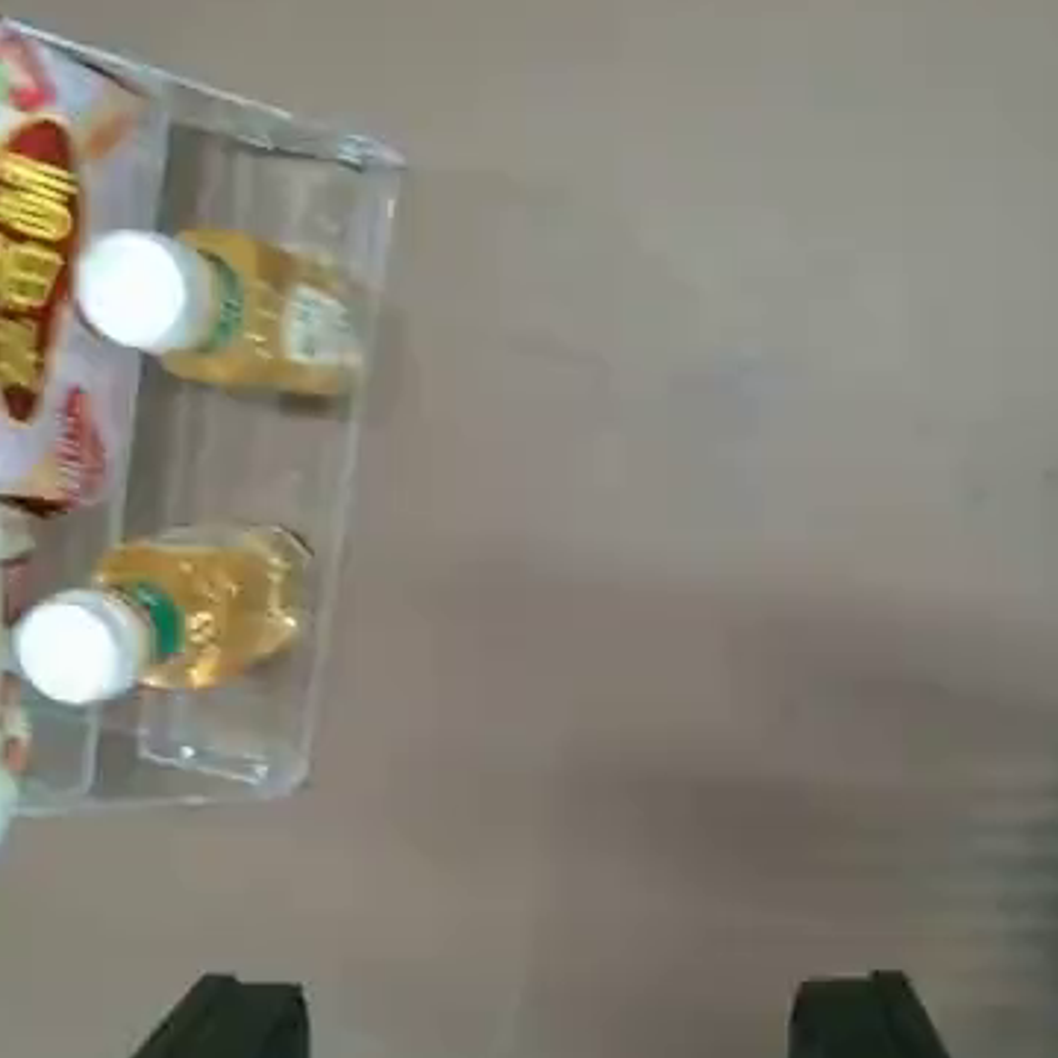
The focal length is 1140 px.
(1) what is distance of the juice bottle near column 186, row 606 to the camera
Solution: 46.1 cm
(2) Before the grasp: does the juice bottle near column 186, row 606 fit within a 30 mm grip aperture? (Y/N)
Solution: N
